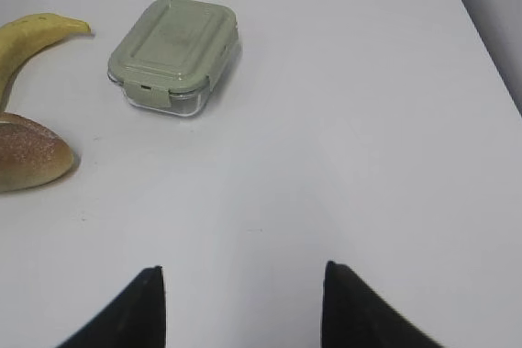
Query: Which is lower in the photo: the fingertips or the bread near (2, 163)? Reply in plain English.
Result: In the photo, the fingertips appear lower than the bread near (2, 163).
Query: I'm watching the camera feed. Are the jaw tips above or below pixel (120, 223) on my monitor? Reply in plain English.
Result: In the image, the jaw tips are below pixel (120, 223).
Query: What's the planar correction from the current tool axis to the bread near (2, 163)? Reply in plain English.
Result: To center the bread near (2, 163) on the tool axis, the gripper moves 19.3 cm left and 5.1 cm down.
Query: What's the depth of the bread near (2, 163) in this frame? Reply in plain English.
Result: The z-distance from the camera to the bread near (2, 163) is 37.2 cm.
